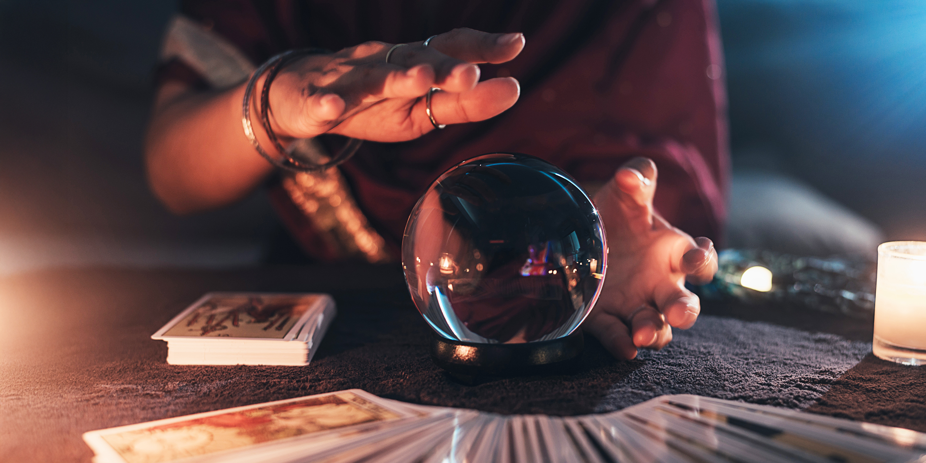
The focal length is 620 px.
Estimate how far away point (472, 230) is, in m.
0.309
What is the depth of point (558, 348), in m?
0.336
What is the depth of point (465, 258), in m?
0.309
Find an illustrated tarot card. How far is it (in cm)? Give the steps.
Pixel: (245, 317)
Edges: (151, 337), (332, 306)
Apparent span = √((332 − 151)² + (337 − 306)²) = 184 px
Actual span ≈ 12.4 cm
Distance from the camera = focal length × actual span / apparent span = 620 × 12.4 / 184 = 41.8 cm
